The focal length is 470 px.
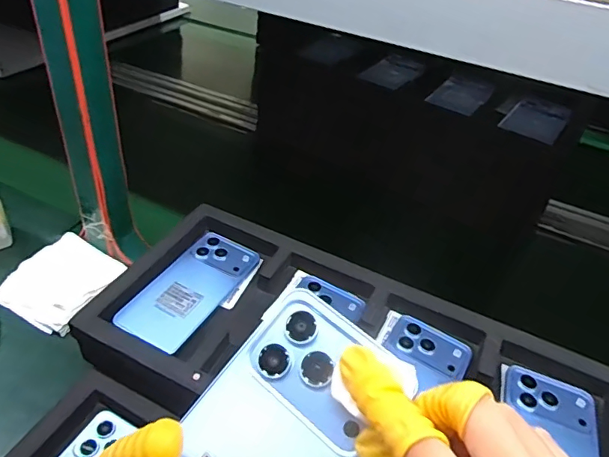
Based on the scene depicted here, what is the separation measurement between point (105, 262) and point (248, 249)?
0.21 meters

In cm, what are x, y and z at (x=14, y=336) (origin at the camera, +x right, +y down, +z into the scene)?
(-32.4, 12.0, 50.7)

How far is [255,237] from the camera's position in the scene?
0.56 m

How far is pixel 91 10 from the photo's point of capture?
0.44 m

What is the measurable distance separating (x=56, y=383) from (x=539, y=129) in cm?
68.7

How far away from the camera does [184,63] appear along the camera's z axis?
4.919ft

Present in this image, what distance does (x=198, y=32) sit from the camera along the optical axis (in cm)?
142.0

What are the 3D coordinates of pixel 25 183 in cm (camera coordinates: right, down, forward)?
(-52.9, -8.6, 86.2)

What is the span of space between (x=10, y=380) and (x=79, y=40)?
1.141 feet

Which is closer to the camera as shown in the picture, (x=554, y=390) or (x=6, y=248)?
(x=554, y=390)

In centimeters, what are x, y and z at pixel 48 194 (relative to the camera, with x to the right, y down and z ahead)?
(-51.1, -6.8, 90.8)

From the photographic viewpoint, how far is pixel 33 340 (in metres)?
0.50

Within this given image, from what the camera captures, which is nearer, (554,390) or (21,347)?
(554,390)

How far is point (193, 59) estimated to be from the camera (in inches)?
58.18

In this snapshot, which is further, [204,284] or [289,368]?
[204,284]

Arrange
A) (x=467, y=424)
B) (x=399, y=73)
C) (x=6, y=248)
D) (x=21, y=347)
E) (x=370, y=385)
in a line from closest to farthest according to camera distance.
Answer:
1. (x=467, y=424)
2. (x=370, y=385)
3. (x=21, y=347)
4. (x=6, y=248)
5. (x=399, y=73)

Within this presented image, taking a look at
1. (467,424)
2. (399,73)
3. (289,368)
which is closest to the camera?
(467,424)

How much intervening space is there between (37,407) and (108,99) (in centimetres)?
32.2

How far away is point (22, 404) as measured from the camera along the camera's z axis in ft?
1.47

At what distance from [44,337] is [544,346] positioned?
1.717 feet

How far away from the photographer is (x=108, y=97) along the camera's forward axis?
1.616ft

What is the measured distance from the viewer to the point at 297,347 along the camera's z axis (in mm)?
223

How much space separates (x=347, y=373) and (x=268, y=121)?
692 mm
